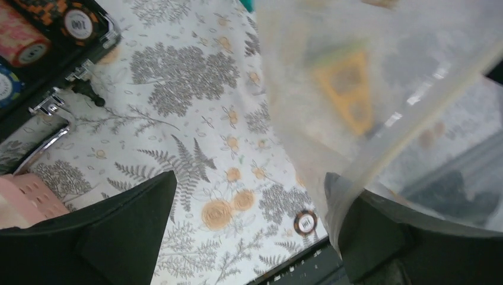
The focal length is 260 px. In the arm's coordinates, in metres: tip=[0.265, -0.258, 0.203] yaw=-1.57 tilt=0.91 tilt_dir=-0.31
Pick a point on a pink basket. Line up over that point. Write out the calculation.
Pink basket: at (30, 204)
Going straight down, the gripper lands at: (197, 156)
Offset right in the image ≈ -0.145 m
Offset up in the image ≈ -0.030 m
Image right, in the arm's axes = (cos(yaw), sin(yaw)) = (cos(-1.57), sin(-1.57)) = (0.001, -1.000)
Image up, in the arm's axes = (-sin(yaw), cos(yaw)) = (1.000, 0.001)
Move = offset right · image right + offset up · image up = -0.145 · (0.001, -1.000) + (-0.030) · (1.000, 0.001) = (-0.030, 0.145) m
Goal = tip + move = (0.265, -0.258) + (-0.030, 0.145) = (0.235, -0.113) m
Distance to move = √((-0.030)² + 0.145²) = 0.148 m
Already lined up (within 0.02 m)? 0.148 ≥ 0.02, so no
